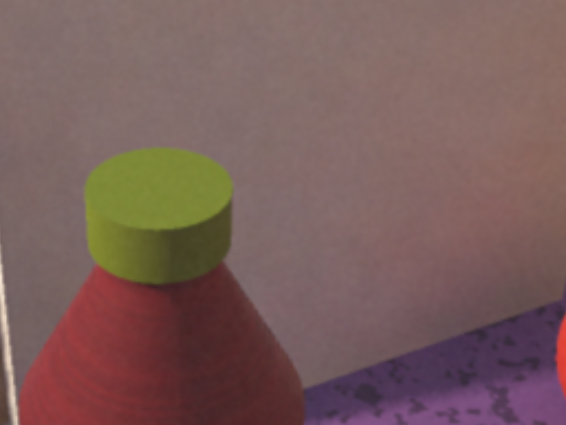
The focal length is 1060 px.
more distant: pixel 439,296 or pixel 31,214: Pixel 439,296
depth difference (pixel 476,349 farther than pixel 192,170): 246 mm
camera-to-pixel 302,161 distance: 374 mm
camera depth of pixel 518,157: 430 mm
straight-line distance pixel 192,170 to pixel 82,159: 116 mm
